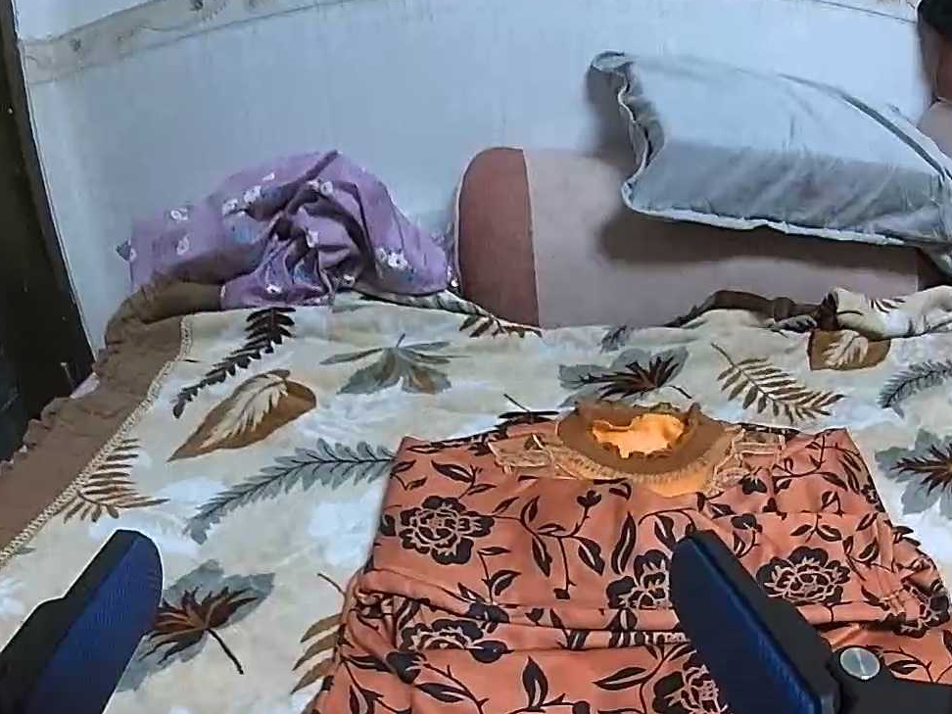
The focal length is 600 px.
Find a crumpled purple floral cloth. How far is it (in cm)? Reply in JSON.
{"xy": [297, 238], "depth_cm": 77.4}
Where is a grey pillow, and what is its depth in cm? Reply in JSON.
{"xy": [786, 160], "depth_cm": 62.0}
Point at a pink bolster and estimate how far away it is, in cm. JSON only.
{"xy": [610, 267], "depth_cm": 75.5}
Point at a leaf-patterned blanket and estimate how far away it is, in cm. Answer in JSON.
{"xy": [258, 414], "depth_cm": 62.0}
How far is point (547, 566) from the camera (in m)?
0.41
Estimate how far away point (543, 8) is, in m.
0.87
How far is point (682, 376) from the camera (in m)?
0.64
